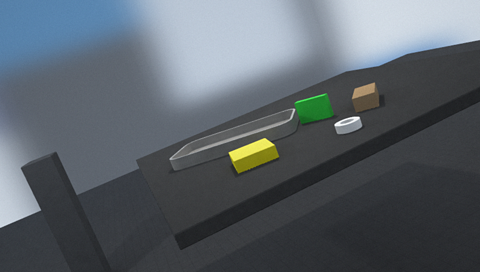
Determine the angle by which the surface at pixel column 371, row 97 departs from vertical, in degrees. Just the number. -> 0
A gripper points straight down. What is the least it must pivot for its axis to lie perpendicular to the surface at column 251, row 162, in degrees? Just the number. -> 90
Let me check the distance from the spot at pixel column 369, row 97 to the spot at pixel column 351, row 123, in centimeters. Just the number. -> 17
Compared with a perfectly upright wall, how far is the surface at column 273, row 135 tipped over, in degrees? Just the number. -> 0
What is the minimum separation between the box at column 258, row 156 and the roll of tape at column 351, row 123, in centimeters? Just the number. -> 14
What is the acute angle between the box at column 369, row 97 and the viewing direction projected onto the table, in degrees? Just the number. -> 23
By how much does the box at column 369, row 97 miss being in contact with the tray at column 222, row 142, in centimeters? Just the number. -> 16
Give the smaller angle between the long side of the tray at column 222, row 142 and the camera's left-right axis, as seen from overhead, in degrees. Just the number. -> 12
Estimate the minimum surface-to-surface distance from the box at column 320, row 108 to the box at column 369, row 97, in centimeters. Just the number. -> 6
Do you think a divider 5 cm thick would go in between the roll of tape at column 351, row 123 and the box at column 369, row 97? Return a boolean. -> true
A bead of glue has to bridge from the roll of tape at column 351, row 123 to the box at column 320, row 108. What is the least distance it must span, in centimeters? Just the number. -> 16
